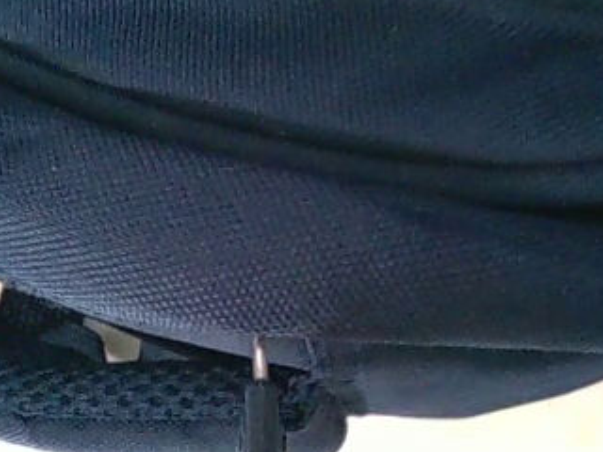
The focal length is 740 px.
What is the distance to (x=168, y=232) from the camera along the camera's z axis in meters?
0.103

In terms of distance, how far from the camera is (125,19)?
10.6 cm

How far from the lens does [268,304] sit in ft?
0.324

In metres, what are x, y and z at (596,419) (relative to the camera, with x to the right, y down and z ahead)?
(0.057, 0.037, 0.143)

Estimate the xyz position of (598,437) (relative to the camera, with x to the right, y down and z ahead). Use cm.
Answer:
(5.7, 4.1, 14.3)

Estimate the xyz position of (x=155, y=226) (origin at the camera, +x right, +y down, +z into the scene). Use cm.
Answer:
(-2.0, 0.0, 10.3)

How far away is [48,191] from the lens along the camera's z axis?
104 millimetres

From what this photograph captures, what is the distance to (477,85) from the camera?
0.347 ft

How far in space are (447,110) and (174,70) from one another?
0.126 ft

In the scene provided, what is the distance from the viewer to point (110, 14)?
0.348 feet

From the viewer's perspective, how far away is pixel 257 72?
10.5 cm

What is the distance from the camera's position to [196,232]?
102mm

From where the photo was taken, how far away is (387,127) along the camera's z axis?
4.15 inches
